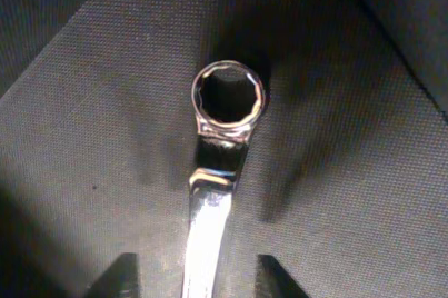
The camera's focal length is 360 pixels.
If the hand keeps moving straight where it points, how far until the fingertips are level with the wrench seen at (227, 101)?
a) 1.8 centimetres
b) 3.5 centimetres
a
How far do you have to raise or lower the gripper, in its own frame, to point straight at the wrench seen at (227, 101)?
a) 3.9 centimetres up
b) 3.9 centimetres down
a
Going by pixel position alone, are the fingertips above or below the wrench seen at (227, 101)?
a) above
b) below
b
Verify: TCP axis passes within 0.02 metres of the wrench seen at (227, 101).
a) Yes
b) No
b
